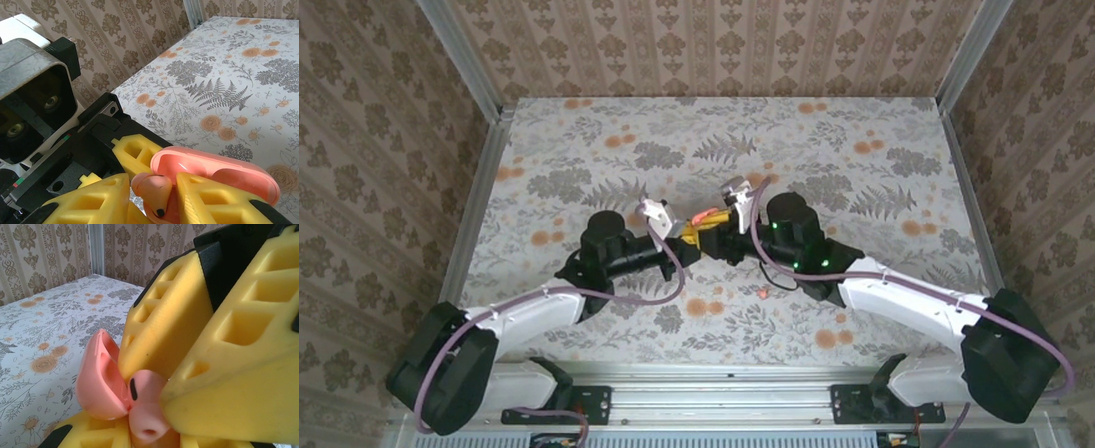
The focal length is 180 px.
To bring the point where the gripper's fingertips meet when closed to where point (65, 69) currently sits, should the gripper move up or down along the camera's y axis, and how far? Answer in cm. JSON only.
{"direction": "up", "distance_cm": 5.5}

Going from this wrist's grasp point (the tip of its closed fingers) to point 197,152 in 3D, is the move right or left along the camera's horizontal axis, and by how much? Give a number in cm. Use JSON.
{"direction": "right", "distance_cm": 2.3}

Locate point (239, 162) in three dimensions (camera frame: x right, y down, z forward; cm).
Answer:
(4.1, 2.4, 8.5)

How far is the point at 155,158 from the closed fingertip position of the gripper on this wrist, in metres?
0.012

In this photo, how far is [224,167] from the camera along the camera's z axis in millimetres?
84

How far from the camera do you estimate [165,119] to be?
1.395 ft

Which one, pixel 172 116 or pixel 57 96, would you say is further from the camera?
pixel 172 116

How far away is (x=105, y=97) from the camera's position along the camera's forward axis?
146 millimetres

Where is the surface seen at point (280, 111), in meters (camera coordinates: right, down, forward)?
(0.231, 0.000, 0.321)

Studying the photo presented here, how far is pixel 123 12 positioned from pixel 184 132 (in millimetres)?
470

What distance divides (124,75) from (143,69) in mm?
106

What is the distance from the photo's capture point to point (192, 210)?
63 millimetres

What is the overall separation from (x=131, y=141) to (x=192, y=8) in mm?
761

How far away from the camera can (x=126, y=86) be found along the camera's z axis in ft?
1.971

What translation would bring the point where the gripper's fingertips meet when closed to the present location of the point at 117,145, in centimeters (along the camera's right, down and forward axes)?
(-2.2, -1.5, 2.0)

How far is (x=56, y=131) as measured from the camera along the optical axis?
0.387 ft

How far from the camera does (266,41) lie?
18.38 inches

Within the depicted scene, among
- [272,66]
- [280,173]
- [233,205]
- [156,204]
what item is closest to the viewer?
[233,205]

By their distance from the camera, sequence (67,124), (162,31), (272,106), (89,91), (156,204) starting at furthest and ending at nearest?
(162,31)
(89,91)
(272,106)
(67,124)
(156,204)

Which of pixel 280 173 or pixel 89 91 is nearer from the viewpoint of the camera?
pixel 280 173

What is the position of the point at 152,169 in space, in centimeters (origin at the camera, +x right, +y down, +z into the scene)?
(0.1, 3.1, 9.8)

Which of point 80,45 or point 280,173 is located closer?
point 280,173

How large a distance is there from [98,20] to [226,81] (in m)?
0.437

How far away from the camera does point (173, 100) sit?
0.460 metres

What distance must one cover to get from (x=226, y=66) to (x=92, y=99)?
0.470 metres

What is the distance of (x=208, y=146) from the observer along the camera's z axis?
0.334 metres

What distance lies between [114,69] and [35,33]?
0.604 m
